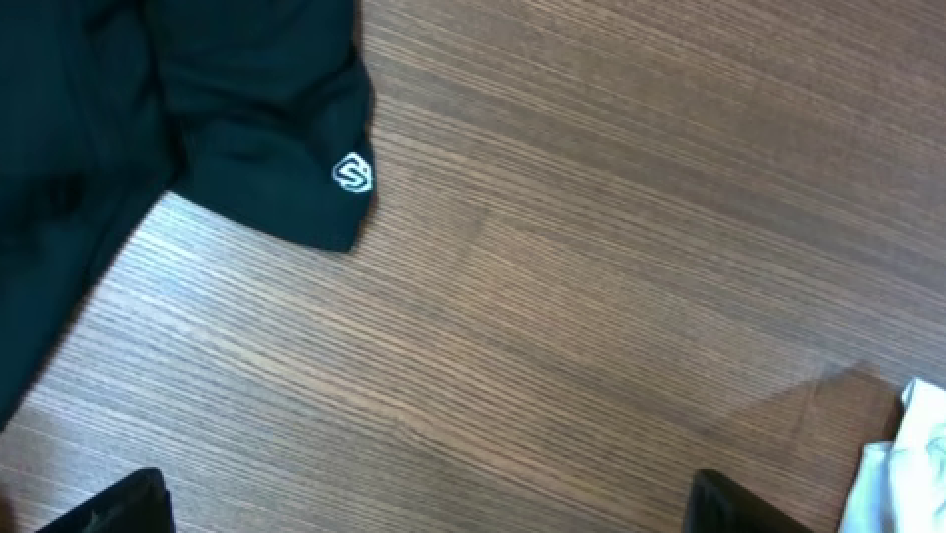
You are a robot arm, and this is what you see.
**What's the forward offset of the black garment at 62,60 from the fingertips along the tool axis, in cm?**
I'd say 16.9 cm.

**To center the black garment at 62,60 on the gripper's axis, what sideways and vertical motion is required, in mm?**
The alignment correction needed for the black garment at 62,60 in the gripper frame is 132 mm to the left and 39 mm up.

